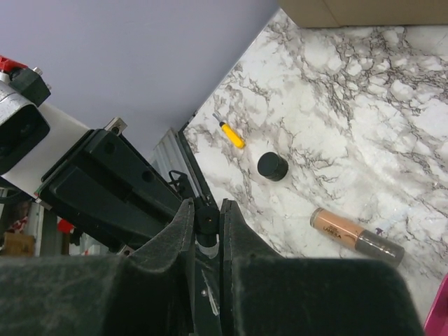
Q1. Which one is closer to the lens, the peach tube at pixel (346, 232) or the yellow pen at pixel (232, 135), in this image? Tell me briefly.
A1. The peach tube, by the look of it.

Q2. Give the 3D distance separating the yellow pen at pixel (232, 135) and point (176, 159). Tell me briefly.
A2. I'd say 21.7 cm.

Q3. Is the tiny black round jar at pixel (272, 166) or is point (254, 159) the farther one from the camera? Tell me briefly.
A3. Point (254, 159) sits farther back.

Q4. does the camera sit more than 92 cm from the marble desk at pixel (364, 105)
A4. no

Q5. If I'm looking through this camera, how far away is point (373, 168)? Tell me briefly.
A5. Depth: 38.4 cm.

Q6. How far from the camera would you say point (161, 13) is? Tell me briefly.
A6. That's 60.9 cm.

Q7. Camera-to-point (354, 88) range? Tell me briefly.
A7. Roughly 44.5 cm from the viewpoint.

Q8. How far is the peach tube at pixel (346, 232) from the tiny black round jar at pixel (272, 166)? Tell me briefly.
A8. About 16.5 cm apart.

